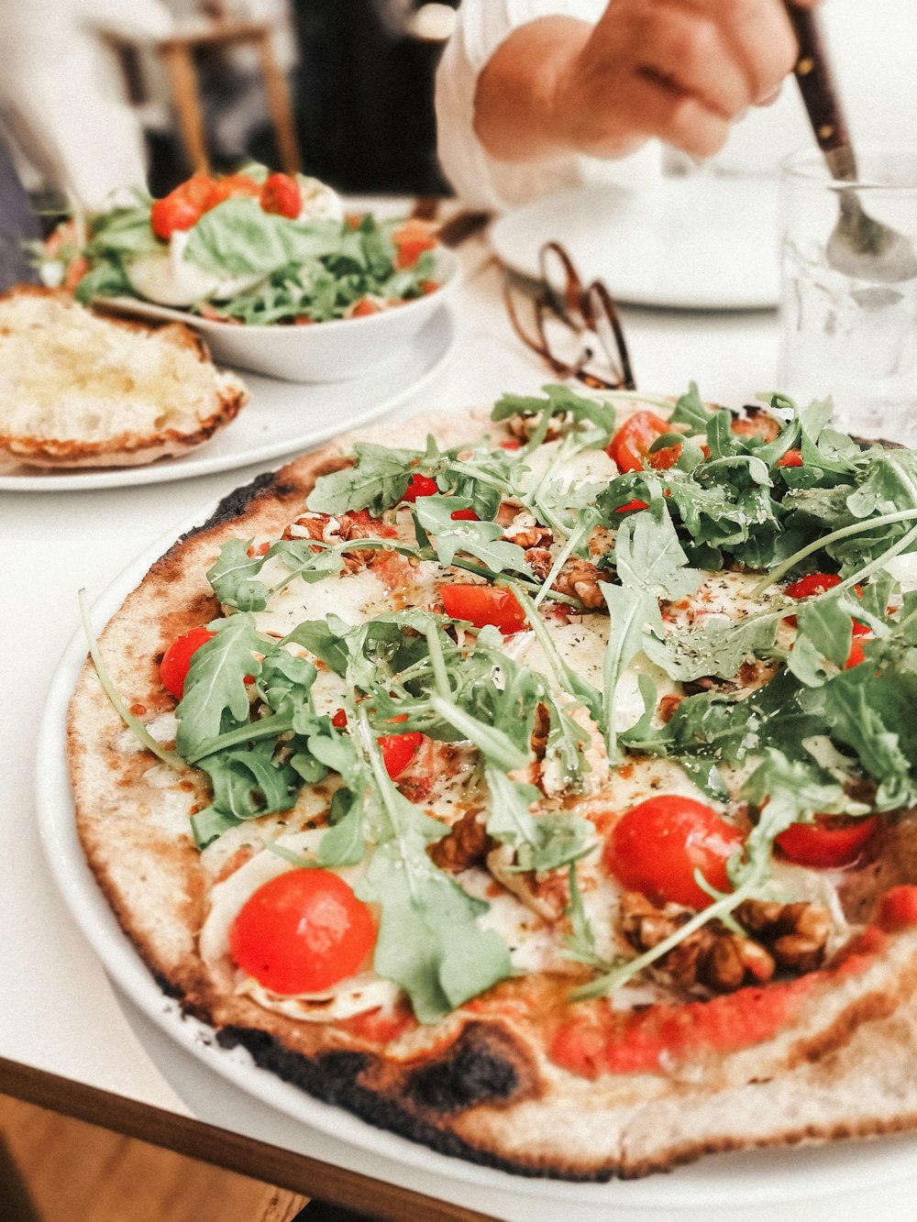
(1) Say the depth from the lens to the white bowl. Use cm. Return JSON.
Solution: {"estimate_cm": 61.9}
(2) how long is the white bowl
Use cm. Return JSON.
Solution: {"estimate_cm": 15.6}
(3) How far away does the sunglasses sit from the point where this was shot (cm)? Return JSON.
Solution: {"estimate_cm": 68.2}
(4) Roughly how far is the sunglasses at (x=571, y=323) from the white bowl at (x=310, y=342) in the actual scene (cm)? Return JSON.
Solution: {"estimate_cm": 13.4}
